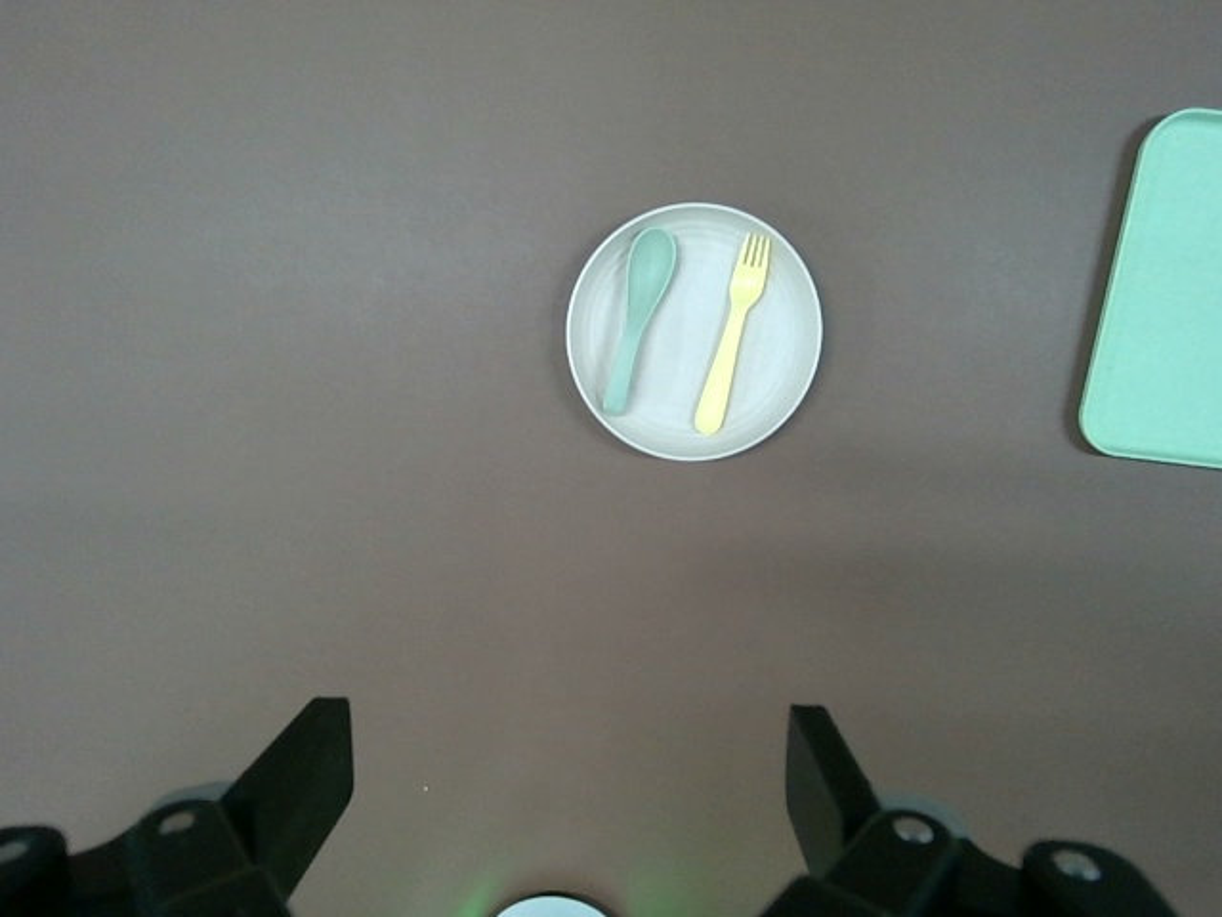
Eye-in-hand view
The plate at 688,390 is roughly 0.203 m across.
The plate at 688,390 is at a depth of 0.604 m.
